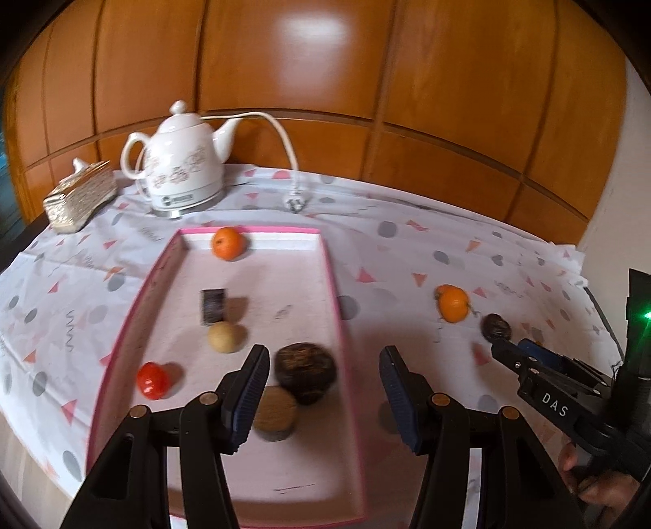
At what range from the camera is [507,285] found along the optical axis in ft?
1.150

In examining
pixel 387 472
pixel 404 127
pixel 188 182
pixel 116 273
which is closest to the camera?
pixel 387 472

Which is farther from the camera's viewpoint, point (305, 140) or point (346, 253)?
point (305, 140)

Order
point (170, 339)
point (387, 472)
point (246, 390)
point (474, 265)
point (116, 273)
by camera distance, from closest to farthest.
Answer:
1. point (246, 390)
2. point (387, 472)
3. point (170, 339)
4. point (116, 273)
5. point (474, 265)

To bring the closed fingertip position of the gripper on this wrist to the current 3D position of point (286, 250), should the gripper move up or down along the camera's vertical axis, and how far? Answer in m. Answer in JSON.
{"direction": "up", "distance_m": 0.077}

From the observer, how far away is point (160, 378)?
0.149m

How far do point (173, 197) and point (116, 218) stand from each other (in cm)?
14.9

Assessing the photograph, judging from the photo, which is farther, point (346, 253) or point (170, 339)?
point (346, 253)

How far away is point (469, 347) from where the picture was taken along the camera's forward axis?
24.1cm

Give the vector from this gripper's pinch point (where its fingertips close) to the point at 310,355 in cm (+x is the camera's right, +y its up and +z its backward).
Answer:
(-0.9, -1.7, -4.6)

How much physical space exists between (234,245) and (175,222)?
6.58 inches

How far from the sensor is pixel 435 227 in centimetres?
43.7

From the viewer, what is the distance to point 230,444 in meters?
0.062

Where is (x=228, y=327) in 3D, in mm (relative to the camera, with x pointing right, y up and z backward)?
(-77, -36, -193)

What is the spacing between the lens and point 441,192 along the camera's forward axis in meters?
0.487

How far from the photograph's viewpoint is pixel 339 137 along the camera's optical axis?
0.437 meters

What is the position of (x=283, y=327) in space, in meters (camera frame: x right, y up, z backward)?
(-0.036, -0.040, -0.227)

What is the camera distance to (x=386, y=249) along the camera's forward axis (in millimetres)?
355

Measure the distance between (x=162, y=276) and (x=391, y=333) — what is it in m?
0.255

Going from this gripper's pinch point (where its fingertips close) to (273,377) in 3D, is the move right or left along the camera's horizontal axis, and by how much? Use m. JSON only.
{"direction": "left", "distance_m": 0.039}

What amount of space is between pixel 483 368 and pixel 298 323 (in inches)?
8.13

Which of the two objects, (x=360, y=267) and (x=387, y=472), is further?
(x=360, y=267)

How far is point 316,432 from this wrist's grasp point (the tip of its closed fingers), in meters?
0.079

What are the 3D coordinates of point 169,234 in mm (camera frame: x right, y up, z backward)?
(-224, 72, -312)

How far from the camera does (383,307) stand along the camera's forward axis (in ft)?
0.879

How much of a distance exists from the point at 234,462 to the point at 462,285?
0.352 meters

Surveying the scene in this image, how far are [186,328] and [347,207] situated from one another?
340mm
